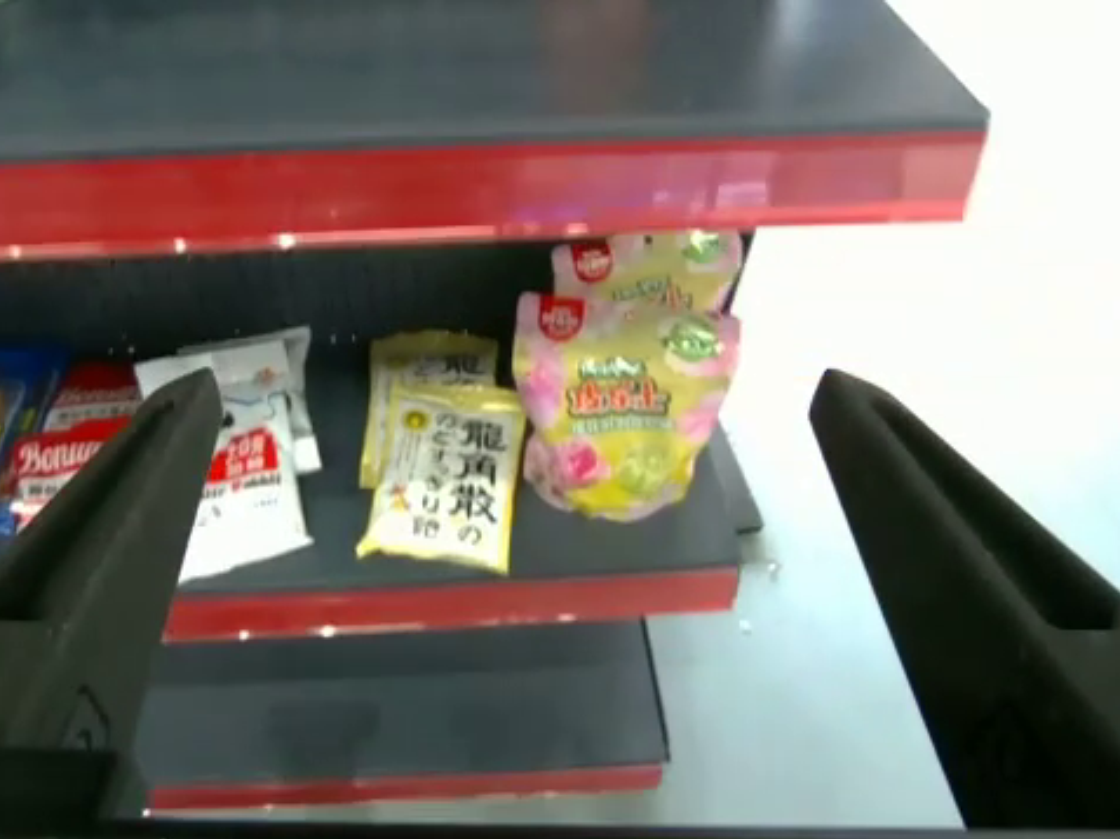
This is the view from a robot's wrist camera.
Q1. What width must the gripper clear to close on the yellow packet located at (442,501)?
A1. Roughly 11.8 centimeters.

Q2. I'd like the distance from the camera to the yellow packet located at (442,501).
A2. Roughly 68.9 centimeters.

